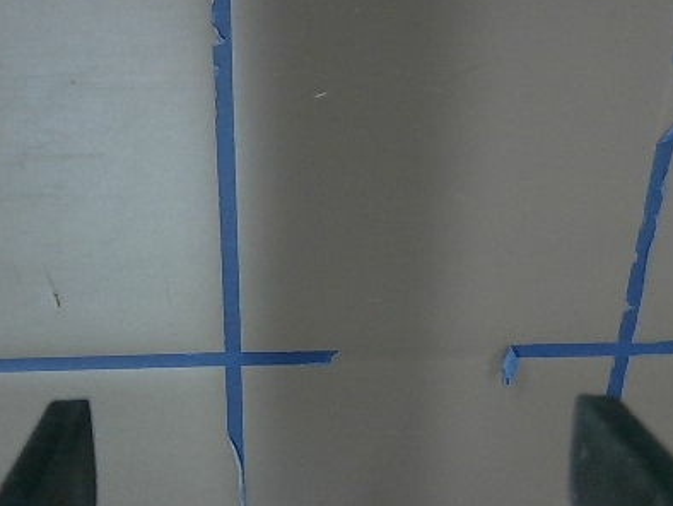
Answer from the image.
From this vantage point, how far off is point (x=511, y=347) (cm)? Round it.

50

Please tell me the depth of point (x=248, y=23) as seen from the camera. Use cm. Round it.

40

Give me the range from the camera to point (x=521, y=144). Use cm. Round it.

44

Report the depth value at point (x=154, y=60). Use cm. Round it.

40

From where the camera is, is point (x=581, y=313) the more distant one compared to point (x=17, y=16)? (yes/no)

yes

